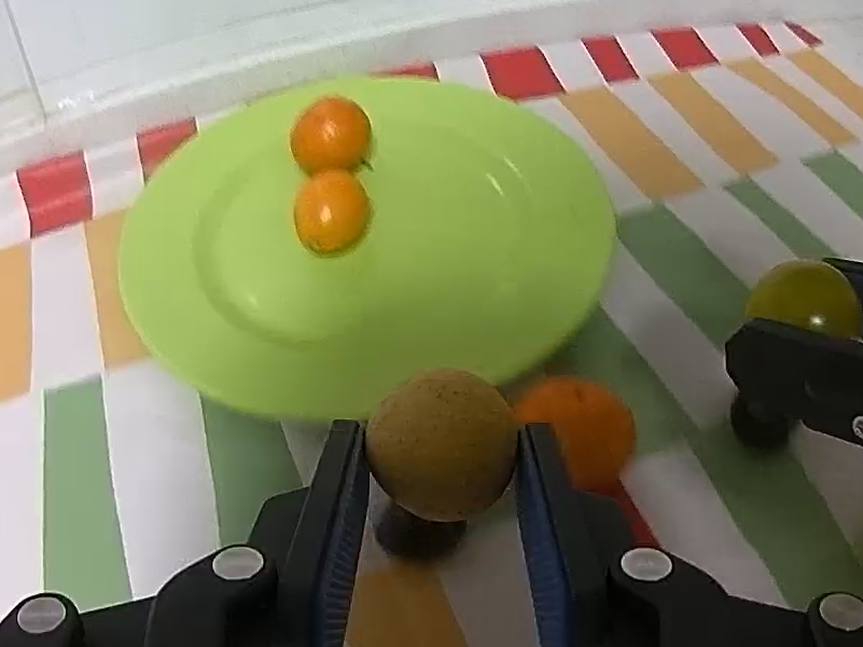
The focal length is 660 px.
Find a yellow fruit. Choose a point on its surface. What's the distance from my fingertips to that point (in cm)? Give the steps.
Where the fingertips would meet: pixel (439, 445), depth ≈ 13.1 cm
Yellow fruit: pixel (445, 438), depth ≈ 11.0 cm
Ahead = object depth - fingertip depth = 11.0 - 13.1 = -2.1 cm
Right of the fingertips ≈ 0.1 cm
Down from the fingertips ≈ -0.7 cm
Distance = √(ahead² + right² + down²) = √((-2.1)² + 0.1² + (-0.7)²) = 2.2 cm
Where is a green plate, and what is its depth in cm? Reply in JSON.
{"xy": [481, 263], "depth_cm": 28.2}
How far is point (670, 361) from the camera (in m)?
0.25
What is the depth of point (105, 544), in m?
0.20
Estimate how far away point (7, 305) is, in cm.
27.4
